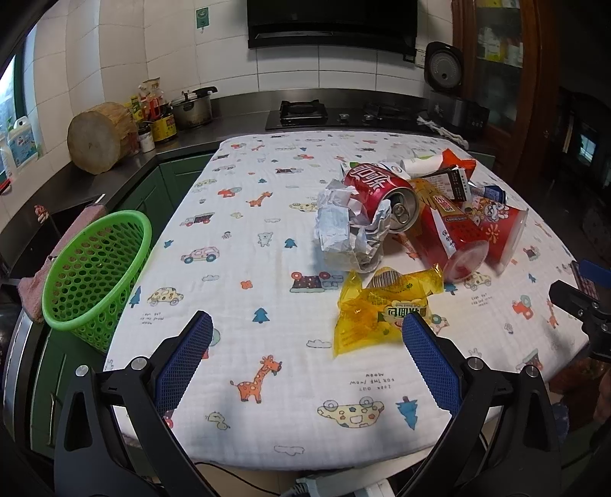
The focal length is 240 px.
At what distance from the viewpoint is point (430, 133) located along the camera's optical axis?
32.73 inches

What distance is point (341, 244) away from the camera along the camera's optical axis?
8.21 inches

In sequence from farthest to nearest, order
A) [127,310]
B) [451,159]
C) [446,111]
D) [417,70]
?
[417,70], [446,111], [451,159], [127,310]

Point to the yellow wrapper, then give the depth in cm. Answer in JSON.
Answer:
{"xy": [386, 310], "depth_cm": 16.8}

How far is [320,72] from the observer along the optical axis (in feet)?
3.321

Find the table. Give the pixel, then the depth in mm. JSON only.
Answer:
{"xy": [248, 237], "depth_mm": 309}

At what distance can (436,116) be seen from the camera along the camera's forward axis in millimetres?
906

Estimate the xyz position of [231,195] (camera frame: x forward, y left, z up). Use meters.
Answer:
(0.397, 0.135, 0.091)

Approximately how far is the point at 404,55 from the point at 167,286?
4.960 ft

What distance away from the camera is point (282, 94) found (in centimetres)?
107.3

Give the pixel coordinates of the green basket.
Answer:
[96, 268]

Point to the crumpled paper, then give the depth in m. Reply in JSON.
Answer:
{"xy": [344, 231], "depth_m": 0.212}

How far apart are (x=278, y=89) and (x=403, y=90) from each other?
0.728m

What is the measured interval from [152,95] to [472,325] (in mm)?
1266

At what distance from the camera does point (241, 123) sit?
92.2cm

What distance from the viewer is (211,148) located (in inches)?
29.82

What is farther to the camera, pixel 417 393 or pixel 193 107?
pixel 193 107

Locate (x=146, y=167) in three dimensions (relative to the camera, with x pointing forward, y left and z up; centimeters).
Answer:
(66.5, 58.0, 28.4)

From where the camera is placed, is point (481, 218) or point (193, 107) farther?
point (193, 107)

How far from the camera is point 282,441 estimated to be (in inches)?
5.23

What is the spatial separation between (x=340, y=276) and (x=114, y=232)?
45.5 centimetres
